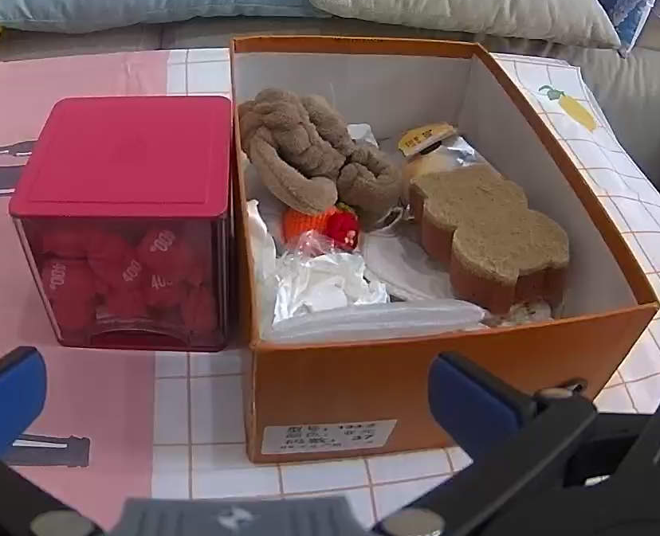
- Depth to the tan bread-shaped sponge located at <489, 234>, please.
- About 35.8 centimetres
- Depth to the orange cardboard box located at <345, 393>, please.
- About 27.5 centimetres
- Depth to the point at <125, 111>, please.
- About 34.7 centimetres
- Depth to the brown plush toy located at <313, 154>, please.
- About 39.0 centimetres
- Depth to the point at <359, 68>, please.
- About 47.1 centimetres
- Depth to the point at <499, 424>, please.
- About 10.3 centimetres
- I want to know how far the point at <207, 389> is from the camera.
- About 35.5 centimetres
